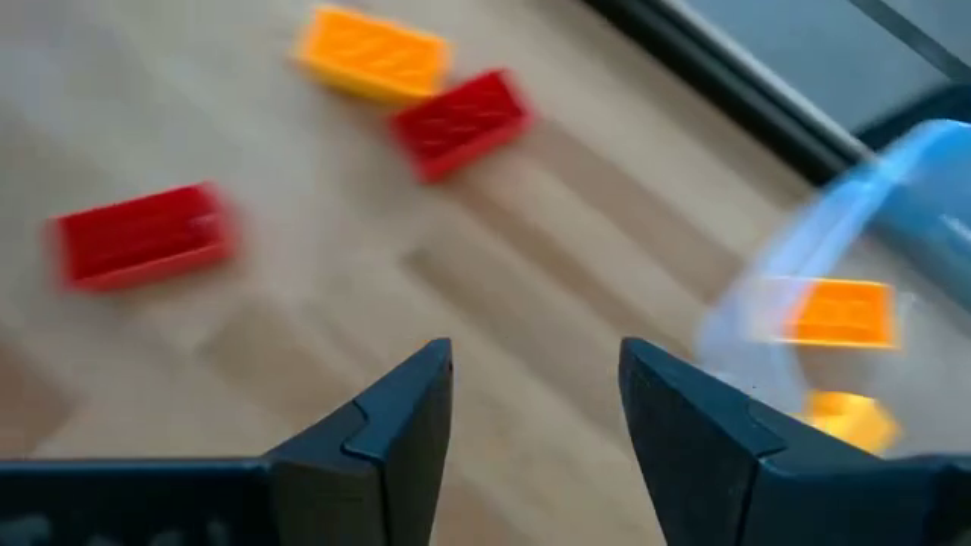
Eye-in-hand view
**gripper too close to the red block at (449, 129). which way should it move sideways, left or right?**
right

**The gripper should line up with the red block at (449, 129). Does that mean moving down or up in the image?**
up

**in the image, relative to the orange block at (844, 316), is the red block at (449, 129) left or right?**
left

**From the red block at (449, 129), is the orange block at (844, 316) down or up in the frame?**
down

